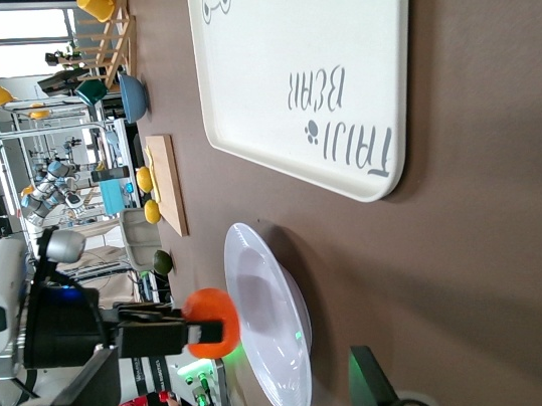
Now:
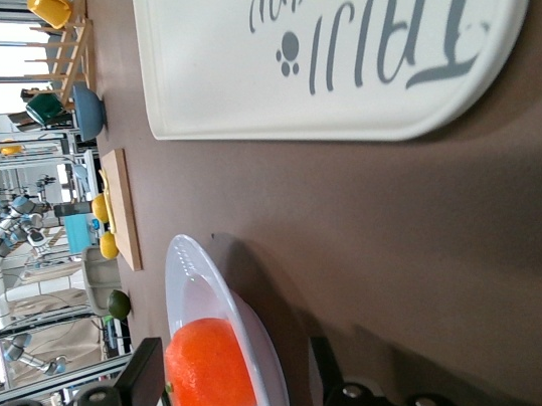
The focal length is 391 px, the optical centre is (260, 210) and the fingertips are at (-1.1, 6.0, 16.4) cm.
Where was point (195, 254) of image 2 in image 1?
[252, 237]
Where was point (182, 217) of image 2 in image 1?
[231, 202]
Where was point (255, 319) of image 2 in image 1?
[291, 278]
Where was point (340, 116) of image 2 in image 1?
[338, 176]
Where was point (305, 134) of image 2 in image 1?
[320, 184]
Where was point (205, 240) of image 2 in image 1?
[252, 223]
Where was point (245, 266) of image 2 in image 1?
[283, 243]
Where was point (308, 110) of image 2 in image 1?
[322, 166]
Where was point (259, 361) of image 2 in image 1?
[294, 300]
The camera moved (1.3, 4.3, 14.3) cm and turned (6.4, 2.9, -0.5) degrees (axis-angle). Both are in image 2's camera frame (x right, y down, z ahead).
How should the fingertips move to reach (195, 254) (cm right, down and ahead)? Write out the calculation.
In image 1: (252, 237)
Lens distortion: small
Corrected for the turn = (252, 237) rotated by (-6.4, -2.9, 0.5) degrees = (231, 281)
Disparity in x = 231 − 195 = 36 px
Pixels from centre = 231 − 260 = -29 px
Depth = (focal length × move right − pixels from centre × move ahead) / disparity = (391 × 1.3 − (-29) × 14.3) / 36 = (508.3 − (-414.7)) / 36 = 923 / 36 = 25.6 cm
Right of the camera = (x − centre x) × depth / focal length = (195 − 260) × 25.6 / 391 = -4.3 cm
Down from the camera = (y − centre y) × depth / focal length = (254 − 210) × 25.6 / 391 = 2.9 cm
Offset = (right, down, depth) − fingertips = (-4.3, 2.9, 25.6) − (-1.1, 6.0, 16.4) = (-3.2, -3.1, 9.2) cm
Between the fingers? no
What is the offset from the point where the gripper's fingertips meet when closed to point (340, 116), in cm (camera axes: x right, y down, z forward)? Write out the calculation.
In image 1: (338, 176)
Lens distortion: small
Corrected for the turn = (338, 176) rotated by (-6.4, -2.9, 0.5) degrees = (317, 220)
Disparity in y = 220 − 116 = 104 px
Pixels from centre = 220 − 210 = 10 px
Depth = (focal length × move down − pixels from centre × move ahead) / disparity = (391 × 4.3 − 10 × 14.3) / 104 = (1681.3 − 143) / 104 = 1538.3 / 104 = 14.8 cm
Right of the camera = (x − centre x) × depth / focal length = (340 − 260) × 14.8 / 391 = 3.0 cm
Down from the camera = (y − centre y) × depth / focal length = (116 − 210) × 14.8 / 391 = -3.6 cm
Offset = (right, down, depth) − fingertips = (3.0, -3.6, 14.8) − (-1.1, 6.0, 16.4) = (4.1, -9.6, -1.6) cm
Between the fingers? no
